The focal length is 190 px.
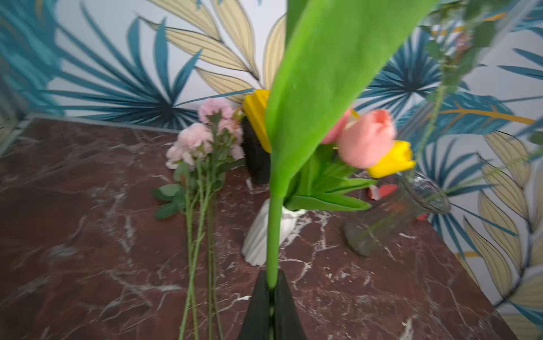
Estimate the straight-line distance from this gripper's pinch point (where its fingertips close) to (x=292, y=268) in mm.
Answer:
344

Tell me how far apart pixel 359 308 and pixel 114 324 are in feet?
1.420

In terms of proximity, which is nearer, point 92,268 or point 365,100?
point 92,268

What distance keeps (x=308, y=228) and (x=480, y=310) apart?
1.676ft

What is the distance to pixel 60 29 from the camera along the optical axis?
36.1 cm

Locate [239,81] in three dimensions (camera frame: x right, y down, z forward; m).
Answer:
(-0.085, -0.224, 0.518)

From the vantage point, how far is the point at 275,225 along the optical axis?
77 mm

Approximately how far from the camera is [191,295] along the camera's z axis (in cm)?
31.4

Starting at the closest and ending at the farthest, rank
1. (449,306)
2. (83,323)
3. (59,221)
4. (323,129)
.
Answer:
1. (323,129)
2. (83,323)
3. (59,221)
4. (449,306)

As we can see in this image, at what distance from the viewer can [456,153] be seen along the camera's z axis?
2.208 feet

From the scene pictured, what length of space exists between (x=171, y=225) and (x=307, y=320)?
0.308 metres

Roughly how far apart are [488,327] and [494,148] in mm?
469

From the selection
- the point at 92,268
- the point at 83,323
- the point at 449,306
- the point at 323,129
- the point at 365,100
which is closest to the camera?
the point at 323,129

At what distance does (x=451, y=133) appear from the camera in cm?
68.8

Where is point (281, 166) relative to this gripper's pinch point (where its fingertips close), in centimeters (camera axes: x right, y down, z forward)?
(0.4, -5.1, -2.7)

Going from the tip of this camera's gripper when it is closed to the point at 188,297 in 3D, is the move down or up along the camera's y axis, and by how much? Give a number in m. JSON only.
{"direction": "down", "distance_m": 0.136}

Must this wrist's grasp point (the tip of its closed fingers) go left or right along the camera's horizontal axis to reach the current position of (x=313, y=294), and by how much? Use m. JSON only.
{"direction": "right", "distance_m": 0.086}

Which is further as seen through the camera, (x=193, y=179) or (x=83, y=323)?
(x=193, y=179)

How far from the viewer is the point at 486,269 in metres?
0.593

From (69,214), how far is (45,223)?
0.028m

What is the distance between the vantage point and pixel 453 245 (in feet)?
2.191

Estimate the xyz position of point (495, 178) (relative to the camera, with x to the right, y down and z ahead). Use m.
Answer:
(0.691, 0.028, 0.582)

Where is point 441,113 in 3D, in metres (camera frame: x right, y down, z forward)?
(0.647, -0.199, 0.720)

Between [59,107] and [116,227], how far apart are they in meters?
0.346

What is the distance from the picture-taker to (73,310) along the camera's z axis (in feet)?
0.858

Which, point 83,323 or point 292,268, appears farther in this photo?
point 292,268

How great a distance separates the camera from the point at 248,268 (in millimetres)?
373
